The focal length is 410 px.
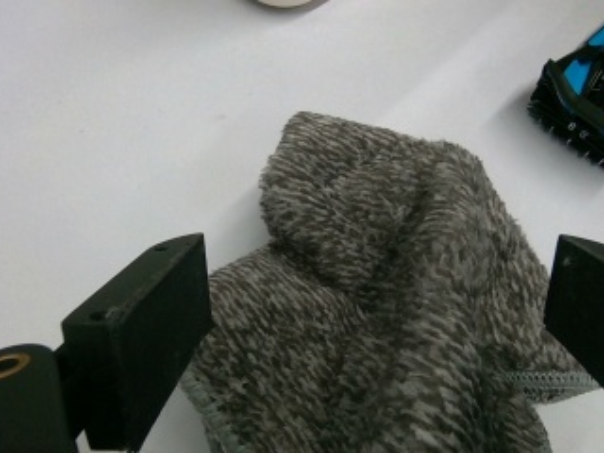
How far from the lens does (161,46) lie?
254mm

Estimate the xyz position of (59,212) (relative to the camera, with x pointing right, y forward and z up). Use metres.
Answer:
(-0.112, 0.202, 0.007)

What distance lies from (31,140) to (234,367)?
0.177m

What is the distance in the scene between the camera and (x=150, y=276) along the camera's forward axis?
7.7cm

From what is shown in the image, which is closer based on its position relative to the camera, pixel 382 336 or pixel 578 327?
pixel 578 327

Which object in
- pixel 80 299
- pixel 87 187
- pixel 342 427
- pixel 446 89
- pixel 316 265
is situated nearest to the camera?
pixel 342 427

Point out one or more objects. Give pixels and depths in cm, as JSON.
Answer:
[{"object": "cloth", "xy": [385, 234], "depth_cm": 13.7}]

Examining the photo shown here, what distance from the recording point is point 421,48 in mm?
248

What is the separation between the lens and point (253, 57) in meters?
0.247

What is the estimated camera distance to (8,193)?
8.20 inches

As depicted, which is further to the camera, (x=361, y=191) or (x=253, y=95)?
(x=253, y=95)

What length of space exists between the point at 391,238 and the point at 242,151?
0.108 metres

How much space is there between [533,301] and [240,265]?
0.100 m

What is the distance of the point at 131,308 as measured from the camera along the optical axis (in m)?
0.068

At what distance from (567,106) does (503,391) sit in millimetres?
153

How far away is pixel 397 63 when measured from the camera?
9.55 inches

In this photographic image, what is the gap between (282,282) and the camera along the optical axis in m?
0.137

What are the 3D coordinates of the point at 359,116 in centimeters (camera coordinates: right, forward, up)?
(3.2, 22.4, 6.1)
